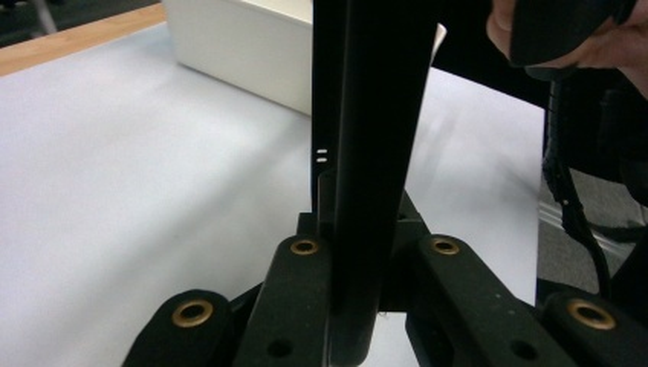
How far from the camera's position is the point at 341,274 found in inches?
3.00

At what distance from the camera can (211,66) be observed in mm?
347

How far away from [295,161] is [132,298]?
159 millimetres

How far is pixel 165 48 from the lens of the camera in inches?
15.52

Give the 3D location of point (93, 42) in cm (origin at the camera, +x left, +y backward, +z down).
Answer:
(28.3, -40.6, -17.5)

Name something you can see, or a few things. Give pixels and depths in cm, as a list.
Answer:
- sheet (136, 190): 24.4 cm
- phone case (373, 153): 5.9 cm
- white tray (243, 54): 31.7 cm

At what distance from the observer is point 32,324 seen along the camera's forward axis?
174mm

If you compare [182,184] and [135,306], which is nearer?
[135,306]

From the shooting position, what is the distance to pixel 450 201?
11.37 inches

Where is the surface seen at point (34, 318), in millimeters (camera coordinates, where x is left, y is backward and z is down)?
(154, -176, 73)

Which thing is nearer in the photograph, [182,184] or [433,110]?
[182,184]

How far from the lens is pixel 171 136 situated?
0.289 metres

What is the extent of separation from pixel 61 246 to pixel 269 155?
0.159m

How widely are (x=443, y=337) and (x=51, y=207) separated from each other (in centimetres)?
26.2

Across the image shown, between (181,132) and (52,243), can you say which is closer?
(52,243)

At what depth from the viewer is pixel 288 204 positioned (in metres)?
0.257

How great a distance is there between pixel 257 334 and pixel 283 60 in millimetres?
285

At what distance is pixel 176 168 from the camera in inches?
10.43
